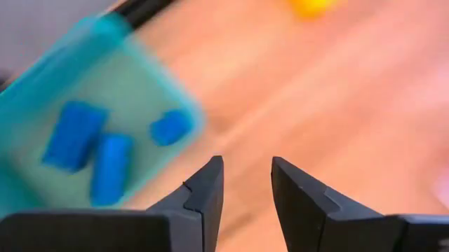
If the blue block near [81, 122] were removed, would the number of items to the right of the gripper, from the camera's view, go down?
No

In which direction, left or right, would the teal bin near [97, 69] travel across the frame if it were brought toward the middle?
Right

